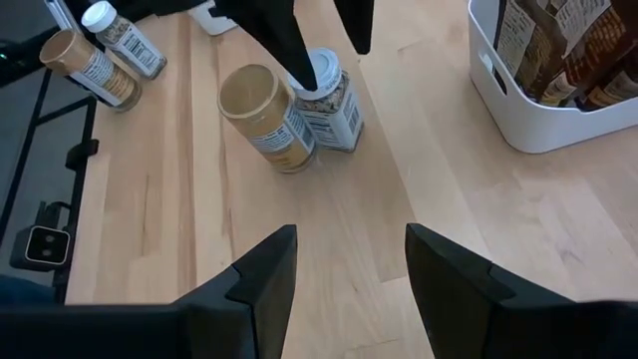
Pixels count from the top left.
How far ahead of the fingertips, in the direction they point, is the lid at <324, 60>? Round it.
7 in
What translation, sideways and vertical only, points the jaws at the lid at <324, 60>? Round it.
left 0 in; up 2 in
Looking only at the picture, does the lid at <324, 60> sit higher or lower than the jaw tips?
higher
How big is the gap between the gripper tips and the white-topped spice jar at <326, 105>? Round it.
7 in
